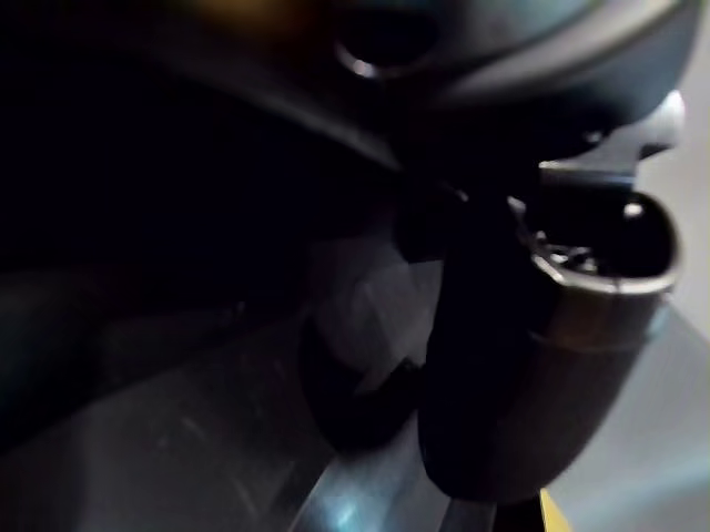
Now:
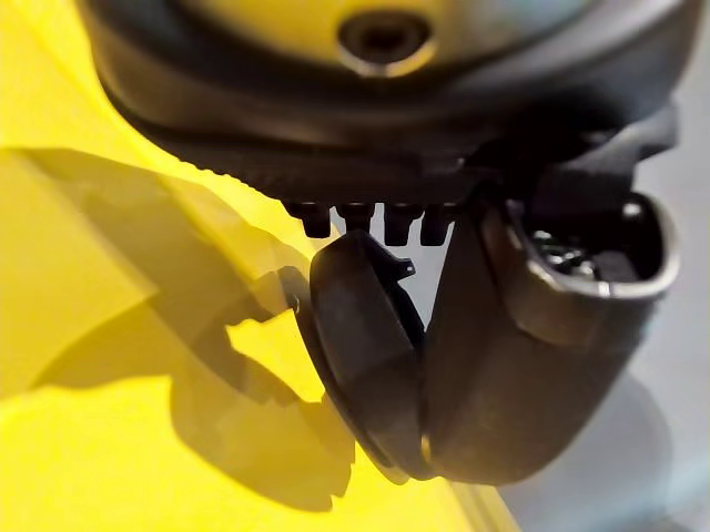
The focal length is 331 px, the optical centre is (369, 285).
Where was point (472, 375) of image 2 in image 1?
on the gripper
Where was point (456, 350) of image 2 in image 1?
on the gripper
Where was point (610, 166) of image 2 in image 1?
on the gripper
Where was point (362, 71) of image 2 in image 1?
moved
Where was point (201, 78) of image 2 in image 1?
moved
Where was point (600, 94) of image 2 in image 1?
on the gripper
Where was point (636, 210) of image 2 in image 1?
on the gripper
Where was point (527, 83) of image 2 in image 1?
on the gripper
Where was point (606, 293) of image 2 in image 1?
on the gripper
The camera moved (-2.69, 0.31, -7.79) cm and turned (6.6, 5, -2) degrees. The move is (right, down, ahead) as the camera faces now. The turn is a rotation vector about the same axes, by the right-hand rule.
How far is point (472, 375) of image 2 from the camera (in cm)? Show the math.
In image 1: it moves with the camera, so can't triangulate
Depth ≈ 6.4 cm
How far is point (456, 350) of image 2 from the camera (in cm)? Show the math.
In image 1: it moves with the camera, so can't triangulate
Depth ≈ 6.8 cm
